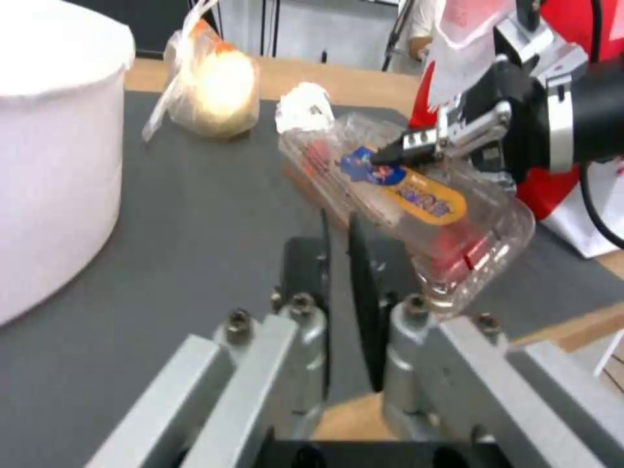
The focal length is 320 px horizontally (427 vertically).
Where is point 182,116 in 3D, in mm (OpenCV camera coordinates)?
(-135, -92, 332)

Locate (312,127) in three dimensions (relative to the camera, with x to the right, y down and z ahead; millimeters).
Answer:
(2, -102, 408)

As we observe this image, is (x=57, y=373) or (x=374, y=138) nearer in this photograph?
(x=57, y=373)

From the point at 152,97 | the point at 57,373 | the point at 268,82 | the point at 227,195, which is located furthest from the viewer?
the point at 268,82

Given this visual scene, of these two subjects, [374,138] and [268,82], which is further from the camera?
[268,82]

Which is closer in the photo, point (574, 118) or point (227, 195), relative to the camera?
point (574, 118)

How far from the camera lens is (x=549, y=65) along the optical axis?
0.768 ft

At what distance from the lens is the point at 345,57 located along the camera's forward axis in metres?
3.728

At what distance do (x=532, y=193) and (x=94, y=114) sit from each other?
391mm

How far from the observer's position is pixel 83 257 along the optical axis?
18.3 cm

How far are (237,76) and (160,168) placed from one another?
0.377 feet

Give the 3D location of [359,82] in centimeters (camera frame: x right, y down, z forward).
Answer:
(10.9, -25.3, 71.1)

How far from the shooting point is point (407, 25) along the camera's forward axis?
2385mm

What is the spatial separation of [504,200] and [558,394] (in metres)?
0.193

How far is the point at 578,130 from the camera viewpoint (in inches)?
7.82

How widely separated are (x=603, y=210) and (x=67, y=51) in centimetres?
47.2

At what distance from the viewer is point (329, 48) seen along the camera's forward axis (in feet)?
11.966

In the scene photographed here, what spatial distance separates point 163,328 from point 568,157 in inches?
10.53

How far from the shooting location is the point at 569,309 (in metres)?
0.258

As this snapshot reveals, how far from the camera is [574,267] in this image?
0.303m

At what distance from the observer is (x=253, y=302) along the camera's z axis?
20.0 cm

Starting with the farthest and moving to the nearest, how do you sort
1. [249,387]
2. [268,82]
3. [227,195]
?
1. [268,82]
2. [227,195]
3. [249,387]

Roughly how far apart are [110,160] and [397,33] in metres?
2.674
